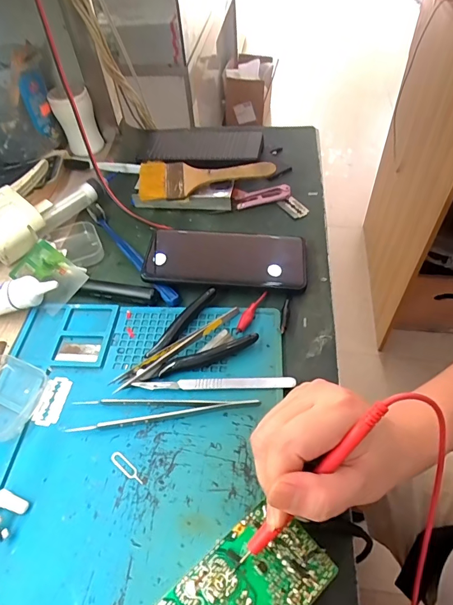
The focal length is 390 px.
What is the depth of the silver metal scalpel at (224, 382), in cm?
32.4
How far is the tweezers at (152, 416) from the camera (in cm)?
31.0
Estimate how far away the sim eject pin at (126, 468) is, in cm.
29.0
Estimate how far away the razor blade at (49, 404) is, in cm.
32.8
